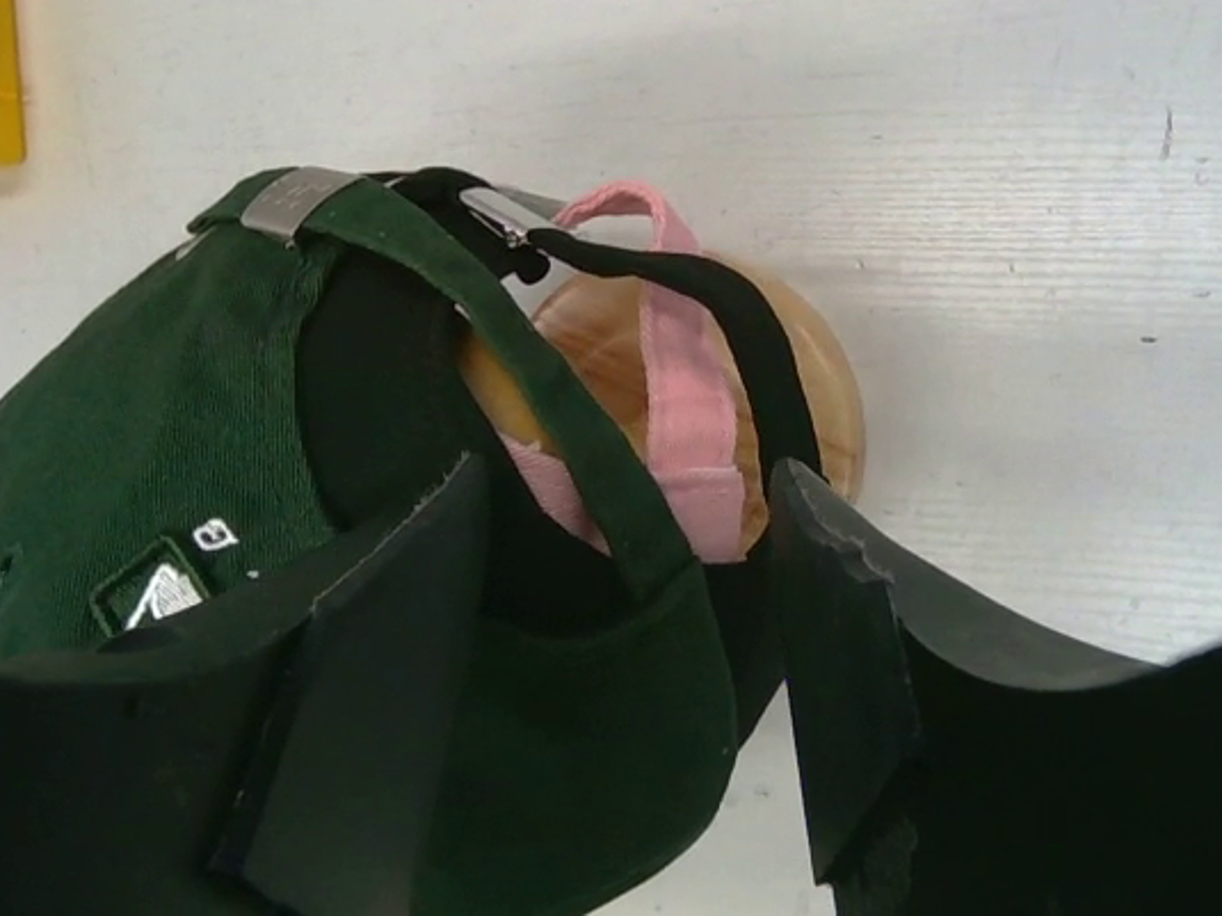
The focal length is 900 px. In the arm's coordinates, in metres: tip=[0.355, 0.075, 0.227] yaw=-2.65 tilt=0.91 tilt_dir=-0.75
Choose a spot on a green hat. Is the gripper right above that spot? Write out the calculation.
Green hat: at (266, 391)
Spot straight below the gripper: (685, 461)
Offset right in the picture: about -0.060 m
Offset up in the picture: about 0.015 m
Picture right, in the arm's axes = (cos(yaw), sin(yaw)) = (cos(-2.65), sin(-2.65)) = (-0.882, -0.472)
Picture up, in the arm's axes = (-sin(yaw), cos(yaw)) = (0.472, -0.882)
Move = offset right * picture right + offset up * picture up = -0.060 * (-0.882, -0.472) + 0.015 * (0.472, -0.882) = (0.060, 0.015) m
New position = tip + move = (0.355, 0.075) + (0.060, 0.015) = (0.415, 0.090) m
Distance to move = sqrt(0.060^2 + 0.015^2) = 0.062 m
Lined up (within 0.02 m)? 0.062 >= 0.02, so no
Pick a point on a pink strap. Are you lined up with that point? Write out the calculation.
Pink strap: at (693, 407)
Spot straight below the gripper: (685, 461)
Offset right in the picture: about -0.002 m
Offset up in the picture: about 0.010 m
Picture right, in the arm's axes = (cos(yaw), sin(yaw)) = (cos(-2.65), sin(-2.65)) = (-0.882, -0.472)
Picture up, in the arm's axes = (-sin(yaw), cos(yaw)) = (0.472, -0.882)
Move = offset right * picture right + offset up * picture up = -0.002 * (-0.882, -0.472) + 0.010 * (0.472, -0.882) = (0.006, -0.008) m
New position = tip + move = (0.355, 0.075) + (0.006, -0.008) = (0.361, 0.067) m
Distance to move = sqrt(0.006^2 + (-0.008)^2) = 0.010 m
Lined up (within 0.02 m)? 0.010 < 0.02, so yes
